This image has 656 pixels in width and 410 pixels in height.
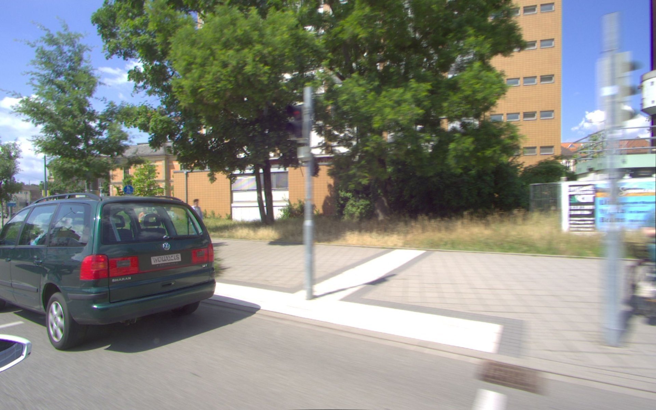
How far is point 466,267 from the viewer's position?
777cm

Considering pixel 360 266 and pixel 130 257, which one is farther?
pixel 360 266

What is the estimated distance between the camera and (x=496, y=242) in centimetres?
1007

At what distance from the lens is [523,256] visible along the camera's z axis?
8.78 m

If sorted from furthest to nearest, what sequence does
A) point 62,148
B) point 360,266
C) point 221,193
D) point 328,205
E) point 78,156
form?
point 221,193
point 328,205
point 78,156
point 62,148
point 360,266

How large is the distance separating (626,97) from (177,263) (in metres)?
5.36

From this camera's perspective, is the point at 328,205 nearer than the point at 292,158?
No

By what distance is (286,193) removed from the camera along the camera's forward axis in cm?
2960

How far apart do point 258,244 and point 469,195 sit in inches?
470

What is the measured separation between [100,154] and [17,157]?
10328 millimetres

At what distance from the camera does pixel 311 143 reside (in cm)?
567

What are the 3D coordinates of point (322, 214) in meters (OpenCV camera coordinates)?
(-0.53, 0.26, 28.37)

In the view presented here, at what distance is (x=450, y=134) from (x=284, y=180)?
2163cm

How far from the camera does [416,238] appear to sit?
11.8 meters

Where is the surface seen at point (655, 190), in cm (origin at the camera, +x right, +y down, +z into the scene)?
(960, -58, 983)

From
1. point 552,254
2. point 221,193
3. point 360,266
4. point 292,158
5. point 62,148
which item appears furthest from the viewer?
point 221,193

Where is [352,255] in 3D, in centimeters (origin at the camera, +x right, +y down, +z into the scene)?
(70, 125, 981)

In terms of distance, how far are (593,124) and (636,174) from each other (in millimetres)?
2144

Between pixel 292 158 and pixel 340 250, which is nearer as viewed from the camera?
pixel 340 250

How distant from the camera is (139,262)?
3.48 m

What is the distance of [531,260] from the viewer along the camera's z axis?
8.32 meters

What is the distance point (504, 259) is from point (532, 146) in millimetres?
33399

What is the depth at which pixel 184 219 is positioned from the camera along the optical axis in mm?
5075
